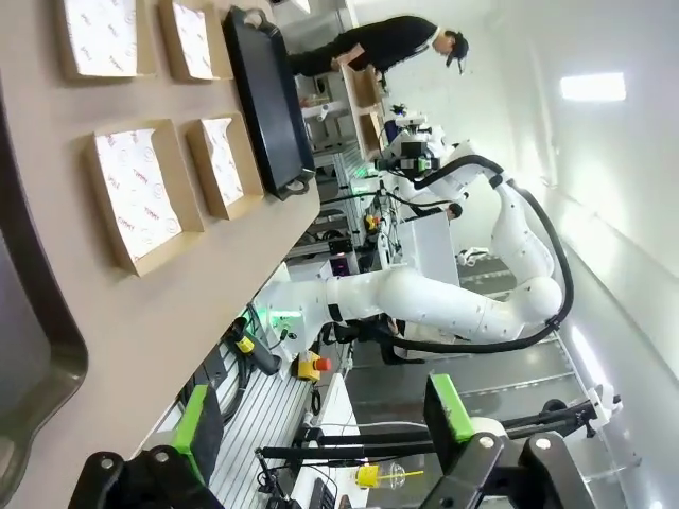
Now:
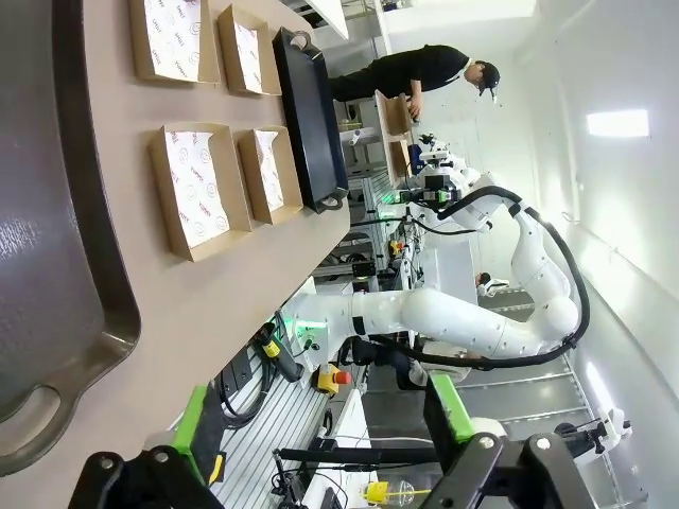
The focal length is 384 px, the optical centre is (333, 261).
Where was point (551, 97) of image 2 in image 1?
[523, 62]
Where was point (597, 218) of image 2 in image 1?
[575, 183]
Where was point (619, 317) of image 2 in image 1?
[602, 282]
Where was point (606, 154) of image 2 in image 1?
[581, 118]
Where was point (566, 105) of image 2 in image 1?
[538, 70]
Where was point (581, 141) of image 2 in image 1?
[555, 105]
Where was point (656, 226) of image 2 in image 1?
[635, 189]
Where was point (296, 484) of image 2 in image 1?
[284, 476]
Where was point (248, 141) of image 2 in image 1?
[197, 132]
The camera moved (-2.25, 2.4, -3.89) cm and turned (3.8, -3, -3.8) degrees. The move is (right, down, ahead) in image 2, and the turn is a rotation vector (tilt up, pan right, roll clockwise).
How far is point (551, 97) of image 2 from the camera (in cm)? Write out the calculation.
Same point in image 1: (523, 62)
Lens distortion: too large to triangulate
Estimated depth ≈ 360.7 cm
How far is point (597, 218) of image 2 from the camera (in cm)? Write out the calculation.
Same point in image 1: (575, 183)
Lens distortion: too large to triangulate
Estimated depth ≈ 306.0 cm
